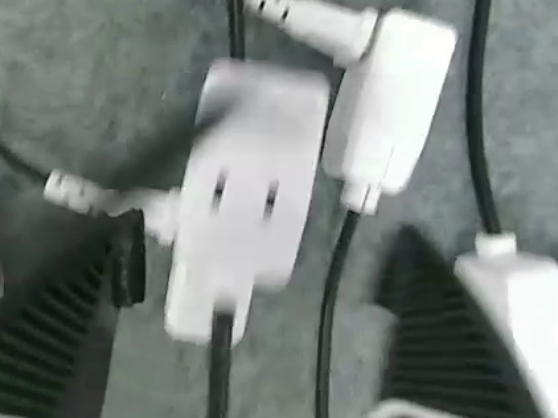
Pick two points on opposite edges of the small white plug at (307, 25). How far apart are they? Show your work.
Real span ~ 3.5 cm
Endpoints: (252, 12), (369, 40)
Apparent span = sqrt((369 - 252)**2 + (40 - 12)**2) = 120 px
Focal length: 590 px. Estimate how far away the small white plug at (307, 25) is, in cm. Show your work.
Depth = focal length * real span / apparent span = 590 * 3.5 / 120 = 17.2 cm
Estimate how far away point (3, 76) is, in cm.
18.1
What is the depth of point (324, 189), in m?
0.191
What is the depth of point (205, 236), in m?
0.149
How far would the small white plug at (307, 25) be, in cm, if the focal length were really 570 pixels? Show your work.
Depth = focal length * real span / apparent span = 570 * 3.5 / 120 = 16.6 cm
